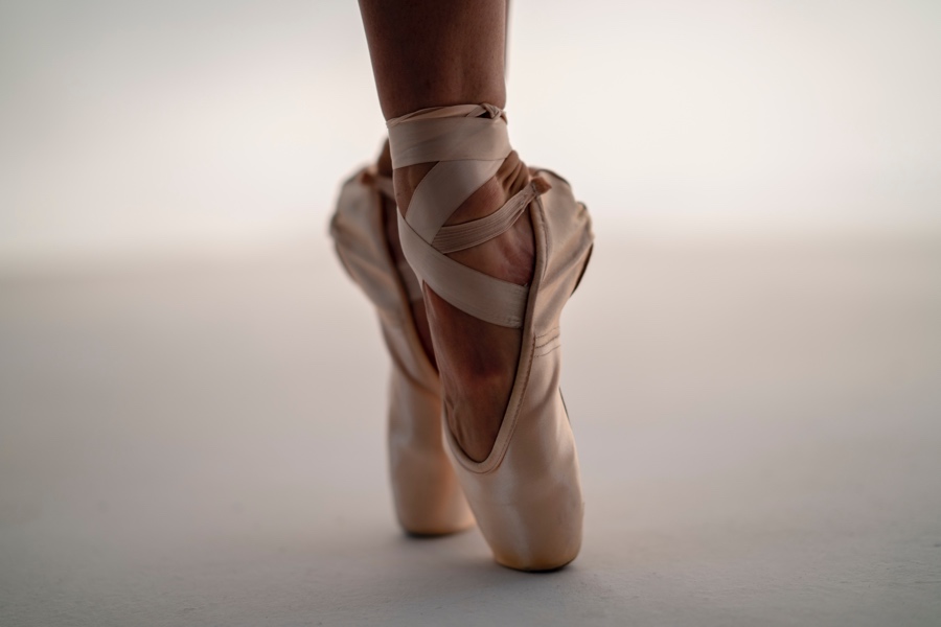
[request] The ballet pointe shoe at (535, 405) — how wide is it in reality? No need to be exact.
[reply] 8 cm
[request] Depth estimate for the ballet pointe shoe at (535, 405), please. No need to be exact.
[reply] 76 cm
[request] how long is the ballet pointe shoe at (535, 405)
No need to be exact.
[reply] 26 cm
